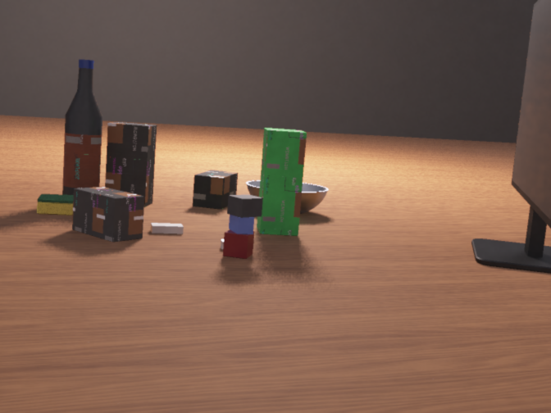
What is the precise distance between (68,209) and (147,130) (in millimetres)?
253

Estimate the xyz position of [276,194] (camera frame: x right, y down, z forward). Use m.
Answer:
(0.002, -0.022, 1.414)

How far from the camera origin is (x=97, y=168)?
1.568m

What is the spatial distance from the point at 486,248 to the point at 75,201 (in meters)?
0.743

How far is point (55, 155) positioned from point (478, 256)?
1654mm

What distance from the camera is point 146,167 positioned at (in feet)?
5.261

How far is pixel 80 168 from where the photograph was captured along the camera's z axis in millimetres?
1542

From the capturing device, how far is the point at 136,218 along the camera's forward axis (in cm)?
127.6

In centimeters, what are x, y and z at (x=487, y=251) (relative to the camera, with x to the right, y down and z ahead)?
(37.8, 8.1, 137.3)

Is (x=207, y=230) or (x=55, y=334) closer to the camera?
(x=55, y=334)

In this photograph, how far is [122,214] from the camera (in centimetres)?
125.2

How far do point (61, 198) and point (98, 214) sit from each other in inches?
9.10

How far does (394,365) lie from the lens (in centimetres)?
77.3

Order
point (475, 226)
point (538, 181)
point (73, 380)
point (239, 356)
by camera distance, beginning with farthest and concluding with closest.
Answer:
point (475, 226), point (538, 181), point (239, 356), point (73, 380)

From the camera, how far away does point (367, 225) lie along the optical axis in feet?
5.292

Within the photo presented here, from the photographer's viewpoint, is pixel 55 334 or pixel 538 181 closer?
pixel 55 334

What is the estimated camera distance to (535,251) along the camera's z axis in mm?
1361
